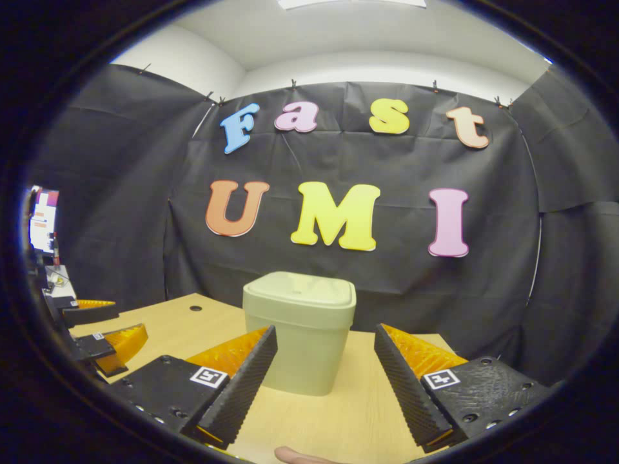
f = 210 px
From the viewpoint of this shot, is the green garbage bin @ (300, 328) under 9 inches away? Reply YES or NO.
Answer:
NO
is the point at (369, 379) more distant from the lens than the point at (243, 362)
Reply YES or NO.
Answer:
YES
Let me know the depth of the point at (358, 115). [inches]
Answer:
~32.8 inches
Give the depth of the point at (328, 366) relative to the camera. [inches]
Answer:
~12.2 inches
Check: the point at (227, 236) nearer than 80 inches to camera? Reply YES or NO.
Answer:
YES
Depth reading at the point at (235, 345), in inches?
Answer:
~4.3 inches
